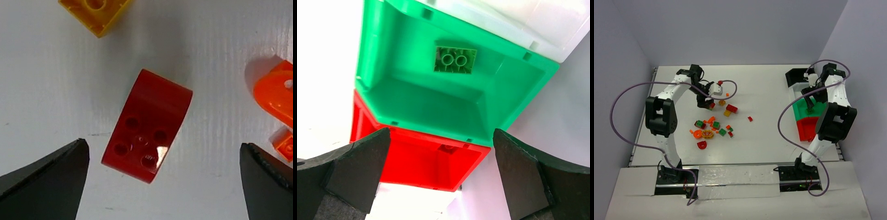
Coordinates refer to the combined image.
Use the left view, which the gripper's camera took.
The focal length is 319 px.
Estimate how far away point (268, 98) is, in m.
0.212
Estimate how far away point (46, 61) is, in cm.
21.8
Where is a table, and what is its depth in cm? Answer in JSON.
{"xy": [15, 76], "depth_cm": 22.3}
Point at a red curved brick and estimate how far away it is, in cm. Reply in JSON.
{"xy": [147, 123], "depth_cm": 16.8}
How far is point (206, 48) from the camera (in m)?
0.211
